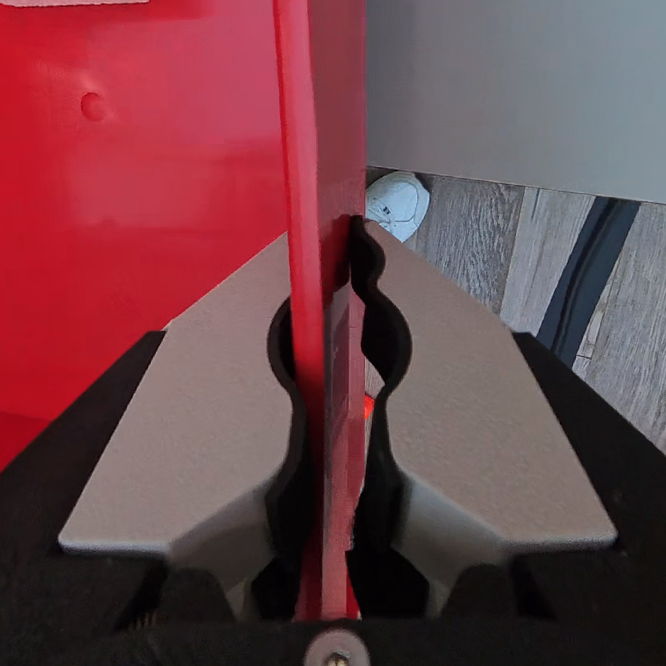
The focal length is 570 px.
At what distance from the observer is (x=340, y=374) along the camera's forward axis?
128mm

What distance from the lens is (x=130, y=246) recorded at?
207mm

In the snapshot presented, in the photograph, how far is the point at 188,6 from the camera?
0.546 feet

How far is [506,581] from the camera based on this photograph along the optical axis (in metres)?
0.06

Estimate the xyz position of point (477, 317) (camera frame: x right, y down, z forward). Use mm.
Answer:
(25, -4, 98)

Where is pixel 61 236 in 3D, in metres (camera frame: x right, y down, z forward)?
(-0.101, -0.039, 0.213)

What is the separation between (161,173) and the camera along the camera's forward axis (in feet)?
0.63

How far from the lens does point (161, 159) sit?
0.623ft

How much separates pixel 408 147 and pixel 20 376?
0.19 meters

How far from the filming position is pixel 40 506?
72 millimetres

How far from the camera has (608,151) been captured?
0.630ft

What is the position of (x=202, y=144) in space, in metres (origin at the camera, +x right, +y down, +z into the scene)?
(-0.043, -0.064, 0.184)

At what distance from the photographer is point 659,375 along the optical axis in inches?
38.01
